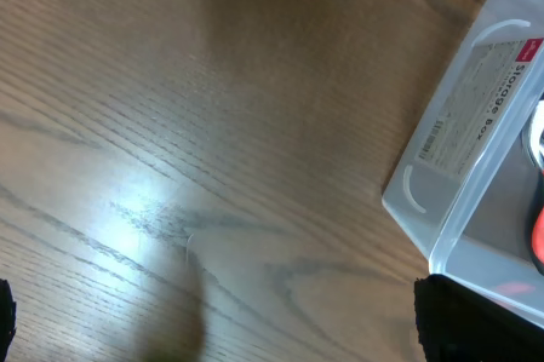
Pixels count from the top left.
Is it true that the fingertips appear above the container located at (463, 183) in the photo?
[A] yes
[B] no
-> B
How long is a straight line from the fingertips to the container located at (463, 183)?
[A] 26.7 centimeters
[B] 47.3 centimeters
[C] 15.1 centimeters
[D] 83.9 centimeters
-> C
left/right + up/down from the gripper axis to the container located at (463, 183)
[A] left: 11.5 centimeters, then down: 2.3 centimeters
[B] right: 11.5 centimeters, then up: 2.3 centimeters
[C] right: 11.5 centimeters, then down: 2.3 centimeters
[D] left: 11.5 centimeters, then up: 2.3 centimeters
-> C
